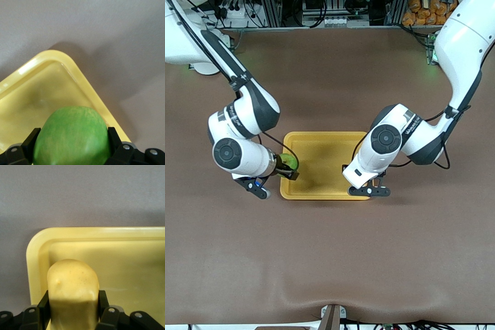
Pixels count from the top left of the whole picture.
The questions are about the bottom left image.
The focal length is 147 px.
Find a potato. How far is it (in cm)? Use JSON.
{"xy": [72, 294], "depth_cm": 12.7}
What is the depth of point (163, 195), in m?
0.21
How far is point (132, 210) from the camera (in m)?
0.21
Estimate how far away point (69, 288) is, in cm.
12.8
